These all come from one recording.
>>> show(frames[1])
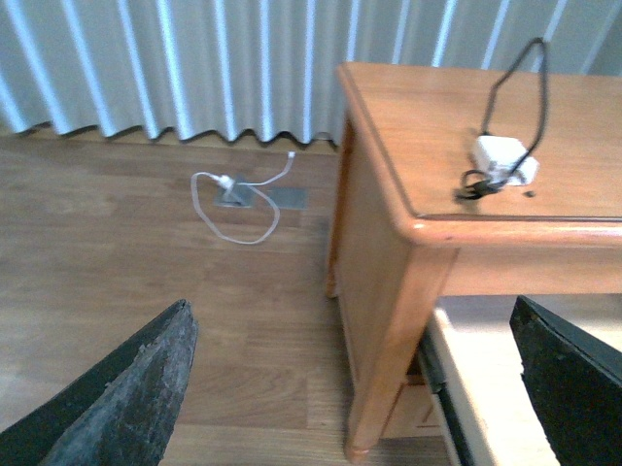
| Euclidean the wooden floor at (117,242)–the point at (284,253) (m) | 0.45 |
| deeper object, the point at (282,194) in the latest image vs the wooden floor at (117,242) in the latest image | point at (282,194) in the latest image |
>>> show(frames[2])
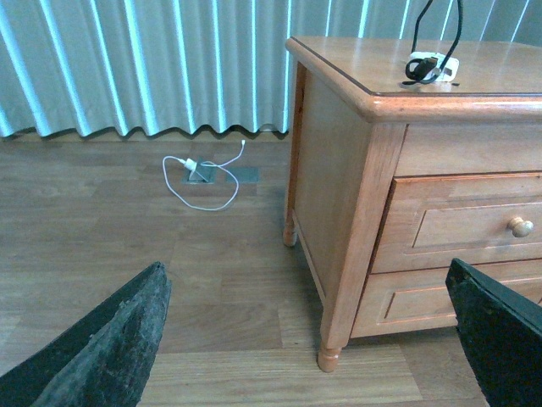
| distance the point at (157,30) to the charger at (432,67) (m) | 1.25 |
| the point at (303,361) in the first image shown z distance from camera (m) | 0.79 |
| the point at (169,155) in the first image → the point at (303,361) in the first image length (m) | 1.02 |
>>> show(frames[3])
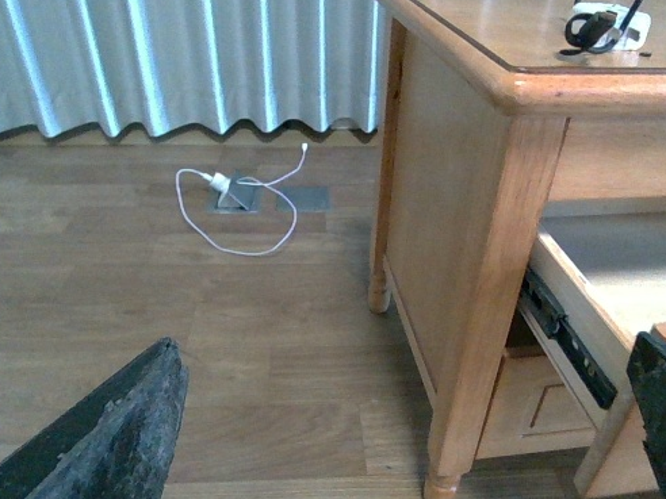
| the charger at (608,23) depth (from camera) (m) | 0.34 |
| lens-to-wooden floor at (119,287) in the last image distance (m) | 1.00 |
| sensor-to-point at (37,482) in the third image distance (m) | 0.07 |
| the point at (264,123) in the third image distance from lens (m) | 1.57 |
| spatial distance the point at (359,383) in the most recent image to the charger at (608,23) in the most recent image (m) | 0.60 |
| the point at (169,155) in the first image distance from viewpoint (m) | 1.46 |
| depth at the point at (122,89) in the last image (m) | 1.48 |
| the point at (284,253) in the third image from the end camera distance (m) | 1.05 |
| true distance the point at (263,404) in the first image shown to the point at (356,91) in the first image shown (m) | 0.56 |
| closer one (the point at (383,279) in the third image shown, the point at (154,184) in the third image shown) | point at (383,279) in the third image shown |
